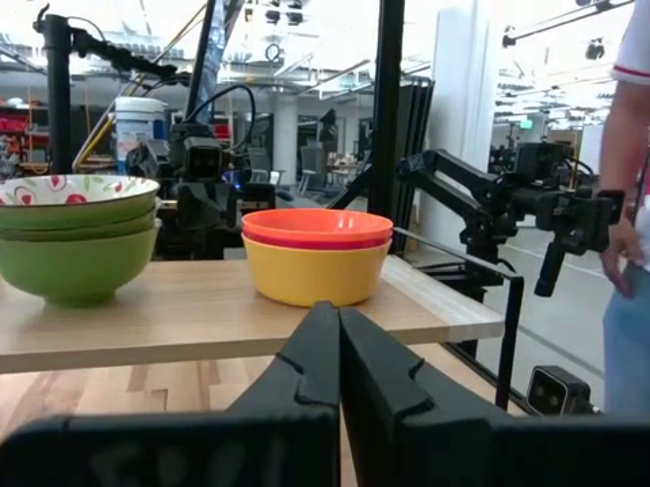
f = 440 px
### The red bowl at (316, 244): more than 150mm from the lens or not? Return a boolean.
True

### camera to pixel (249, 298) distance pls
Report lengths in mm.
337

### Pixel (218, 434) vs pixel (452, 71): is the first one nearer the camera? Return a boolean.
True

### Depth of pixel (142, 394) from the viewer? Report lengths in mm.
444

